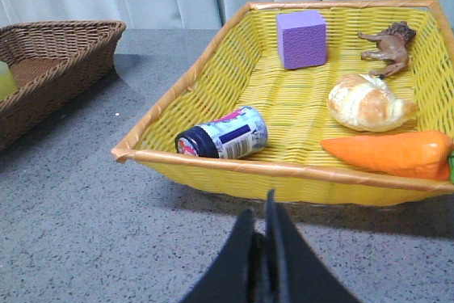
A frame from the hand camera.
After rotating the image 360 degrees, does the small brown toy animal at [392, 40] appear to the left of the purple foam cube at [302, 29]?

no

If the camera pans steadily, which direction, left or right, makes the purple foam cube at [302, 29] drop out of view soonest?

left

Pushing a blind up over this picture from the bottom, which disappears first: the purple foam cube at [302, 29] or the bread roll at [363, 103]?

the bread roll

